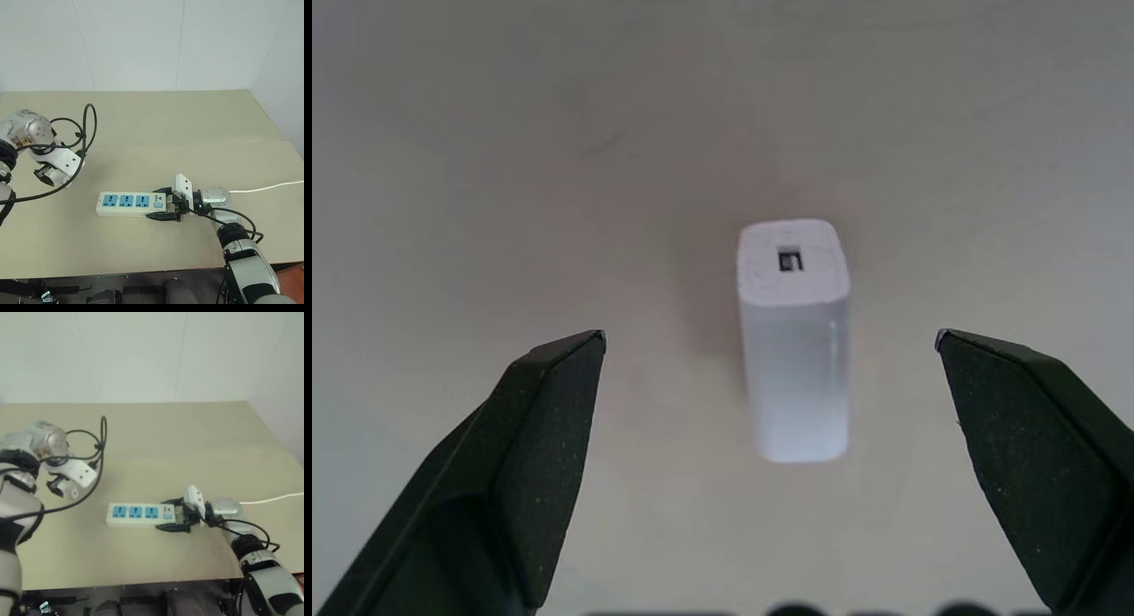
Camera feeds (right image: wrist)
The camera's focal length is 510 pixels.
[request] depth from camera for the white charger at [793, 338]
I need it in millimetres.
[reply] roughly 105 millimetres
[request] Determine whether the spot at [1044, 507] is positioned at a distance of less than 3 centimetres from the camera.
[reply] no
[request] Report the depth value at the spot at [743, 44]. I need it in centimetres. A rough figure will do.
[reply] roughly 9 centimetres
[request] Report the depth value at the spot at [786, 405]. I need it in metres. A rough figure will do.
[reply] roughly 0.12 metres
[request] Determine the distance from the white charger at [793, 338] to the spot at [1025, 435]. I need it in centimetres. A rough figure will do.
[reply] roughly 4 centimetres
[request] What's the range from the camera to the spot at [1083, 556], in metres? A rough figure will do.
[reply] roughly 0.06 metres
